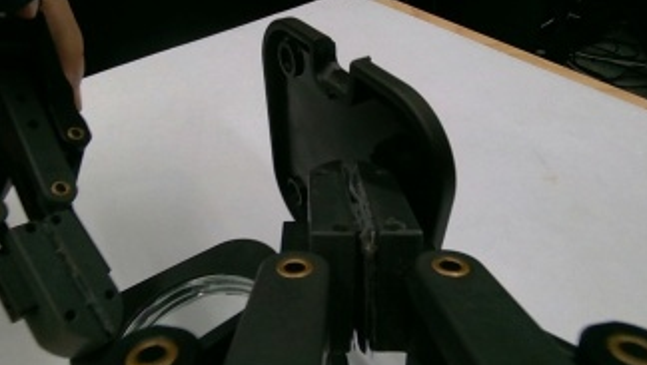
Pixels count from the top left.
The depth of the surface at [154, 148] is 333 mm.
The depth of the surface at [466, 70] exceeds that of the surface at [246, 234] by 124 mm.
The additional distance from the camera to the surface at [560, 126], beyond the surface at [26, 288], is 203 mm.
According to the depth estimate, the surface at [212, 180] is 305 mm from the camera.
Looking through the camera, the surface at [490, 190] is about 284 mm away.
